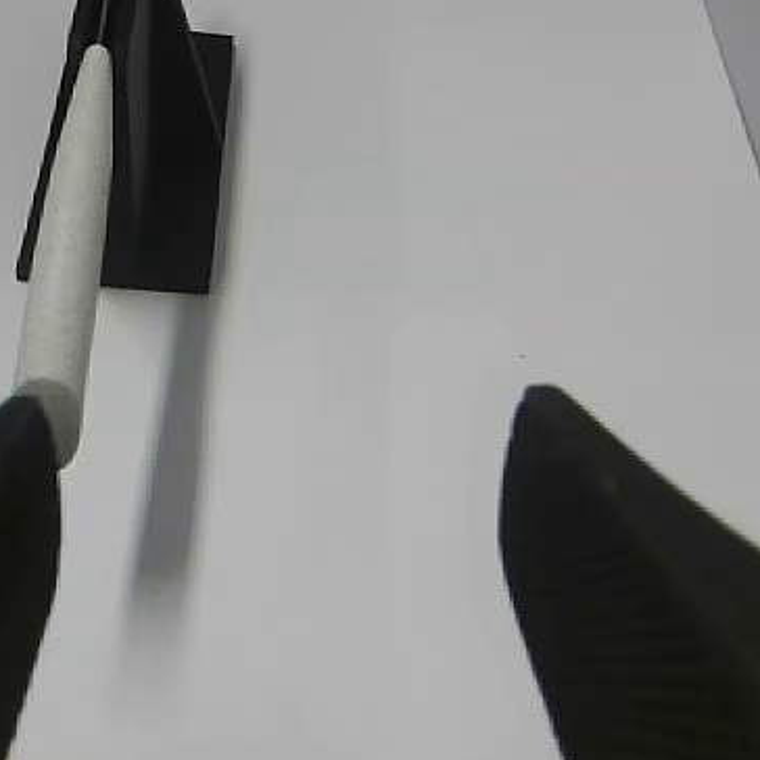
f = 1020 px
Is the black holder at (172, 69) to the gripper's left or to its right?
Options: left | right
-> left
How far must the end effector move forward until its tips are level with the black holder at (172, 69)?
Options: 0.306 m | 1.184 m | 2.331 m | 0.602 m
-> 0.306 m
